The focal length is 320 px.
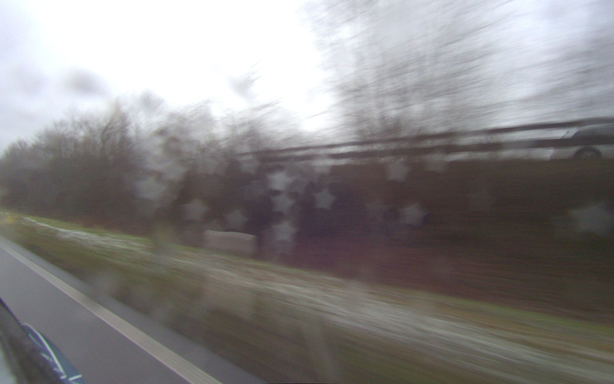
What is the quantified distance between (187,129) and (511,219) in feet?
47.6

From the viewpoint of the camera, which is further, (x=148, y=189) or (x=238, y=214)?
(x=148, y=189)

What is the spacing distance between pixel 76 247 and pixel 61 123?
26.8 m

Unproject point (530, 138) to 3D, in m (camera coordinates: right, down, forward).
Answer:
(4.76, -1.06, 6.65)

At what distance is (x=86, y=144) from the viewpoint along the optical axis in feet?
102

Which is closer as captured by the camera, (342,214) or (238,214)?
(342,214)

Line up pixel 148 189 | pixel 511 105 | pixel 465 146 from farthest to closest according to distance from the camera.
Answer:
pixel 148 189
pixel 465 146
pixel 511 105

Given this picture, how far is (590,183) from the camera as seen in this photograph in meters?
7.56

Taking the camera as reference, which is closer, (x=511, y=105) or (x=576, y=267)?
(x=576, y=267)

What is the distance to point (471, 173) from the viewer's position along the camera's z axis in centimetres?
730

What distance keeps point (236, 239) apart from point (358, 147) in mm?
5639

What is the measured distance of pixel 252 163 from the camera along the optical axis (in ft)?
44.6

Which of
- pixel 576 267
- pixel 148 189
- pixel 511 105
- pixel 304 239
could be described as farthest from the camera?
pixel 148 189

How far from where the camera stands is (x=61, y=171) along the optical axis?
98.3 ft

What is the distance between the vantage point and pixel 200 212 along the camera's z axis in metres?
13.9

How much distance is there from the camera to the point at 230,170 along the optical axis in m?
13.4

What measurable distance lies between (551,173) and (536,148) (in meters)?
0.58

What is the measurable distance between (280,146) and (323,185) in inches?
84.3

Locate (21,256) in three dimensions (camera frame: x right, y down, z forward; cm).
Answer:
(-726, 165, 825)

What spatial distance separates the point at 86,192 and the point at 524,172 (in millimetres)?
30490

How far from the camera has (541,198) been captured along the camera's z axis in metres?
7.57

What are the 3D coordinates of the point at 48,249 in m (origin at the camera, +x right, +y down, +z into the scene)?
(-7.35, 1.66, 9.24)

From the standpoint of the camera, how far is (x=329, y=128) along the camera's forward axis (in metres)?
11.1
